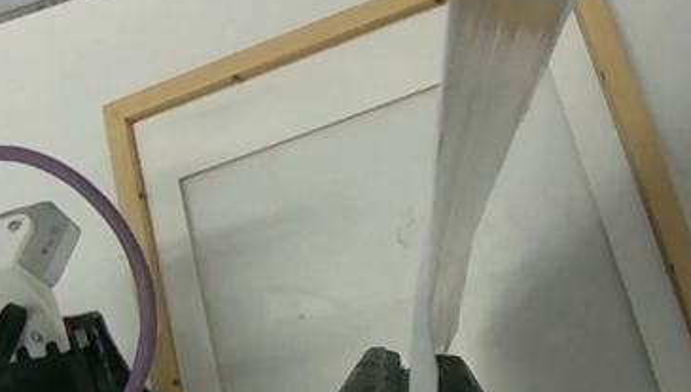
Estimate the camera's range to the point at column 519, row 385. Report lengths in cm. Approx. 46.3 cm.
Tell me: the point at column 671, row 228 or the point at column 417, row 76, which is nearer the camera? The point at column 671, row 228.
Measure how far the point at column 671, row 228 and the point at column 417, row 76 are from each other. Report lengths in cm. Approx. 18.8 cm.
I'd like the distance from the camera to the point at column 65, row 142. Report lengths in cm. Approx. 61.5 cm.
